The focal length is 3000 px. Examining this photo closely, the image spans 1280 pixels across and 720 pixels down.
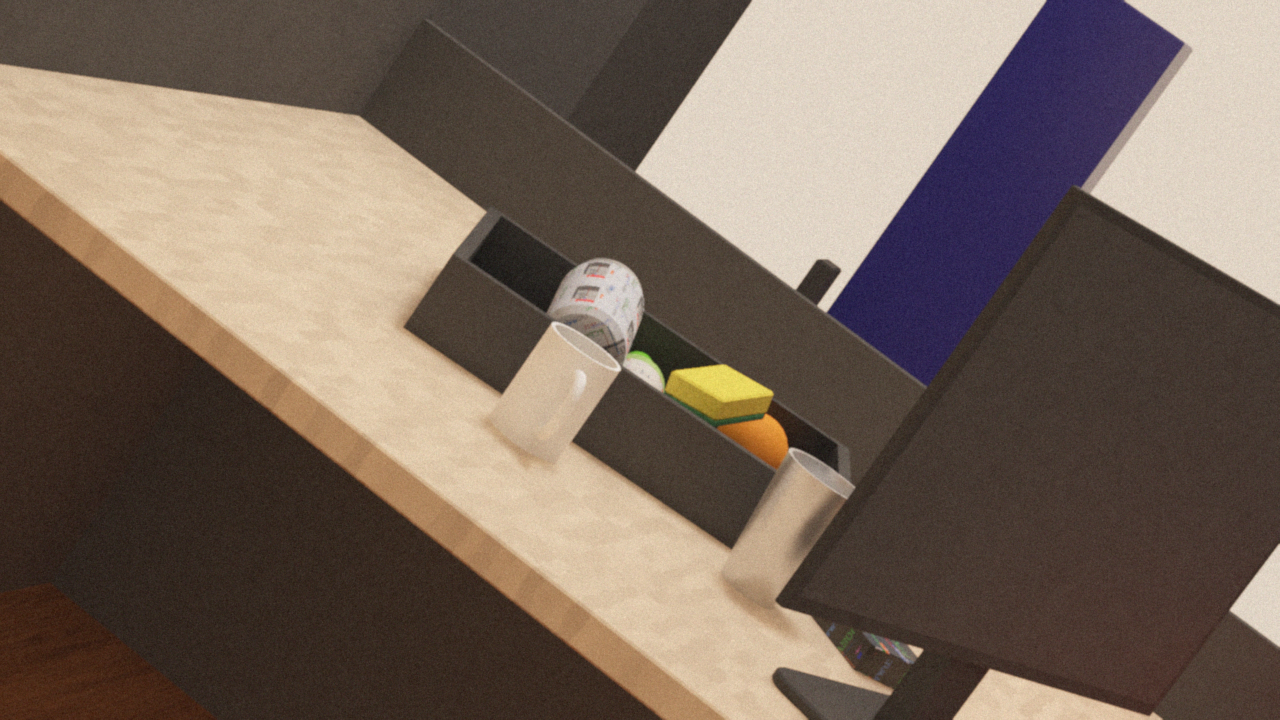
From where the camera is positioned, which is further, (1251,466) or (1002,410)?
(1251,466)

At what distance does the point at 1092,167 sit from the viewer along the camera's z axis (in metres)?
5.574

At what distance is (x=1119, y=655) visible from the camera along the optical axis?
234.7cm

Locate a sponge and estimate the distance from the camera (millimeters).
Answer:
[719,395], 2573 millimeters

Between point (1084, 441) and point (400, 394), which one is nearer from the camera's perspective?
point (1084, 441)

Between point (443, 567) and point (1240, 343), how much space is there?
120.5 cm

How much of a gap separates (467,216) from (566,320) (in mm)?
597

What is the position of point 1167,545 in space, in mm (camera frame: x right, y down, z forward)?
(404, 142, 2293)

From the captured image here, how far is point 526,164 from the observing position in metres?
3.139

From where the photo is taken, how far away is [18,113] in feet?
7.622

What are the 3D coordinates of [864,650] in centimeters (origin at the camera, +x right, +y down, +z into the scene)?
(17.9, 23.1, 238.4)

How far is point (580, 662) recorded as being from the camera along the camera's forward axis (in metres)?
3.137

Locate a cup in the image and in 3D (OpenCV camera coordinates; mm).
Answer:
(784, 527), at (114, 132, 2363)

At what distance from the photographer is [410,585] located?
3.187m

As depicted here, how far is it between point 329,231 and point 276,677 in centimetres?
77.1

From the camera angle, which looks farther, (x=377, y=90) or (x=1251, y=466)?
(x=377, y=90)

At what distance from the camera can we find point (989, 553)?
213.5cm

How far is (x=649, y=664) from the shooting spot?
2.070 meters

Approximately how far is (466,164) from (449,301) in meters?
0.708
